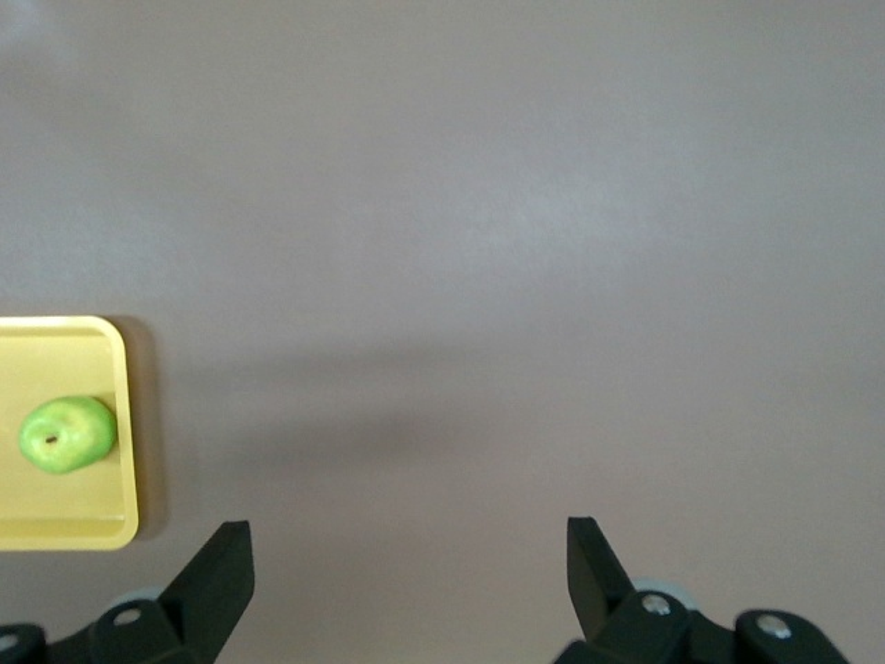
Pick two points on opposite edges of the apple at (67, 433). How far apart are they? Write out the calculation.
True size ≈ 7.7 cm
Edges: (55, 400), (81, 468)
Size in pixels = sqrt((81 - 55)^2 + (468 - 400)^2) = 73 px
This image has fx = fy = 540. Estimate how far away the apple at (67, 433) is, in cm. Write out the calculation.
Depth = focal length * true size / size in pixels = 540 * 7.7 / 73 = 57.0 cm
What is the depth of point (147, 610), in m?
0.107
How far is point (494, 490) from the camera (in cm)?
60.1
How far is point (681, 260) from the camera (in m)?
0.563
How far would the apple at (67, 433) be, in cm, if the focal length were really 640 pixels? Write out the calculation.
Depth = focal length * true size / size in pixels = 640 * 7.7 / 73 = 67.5 cm
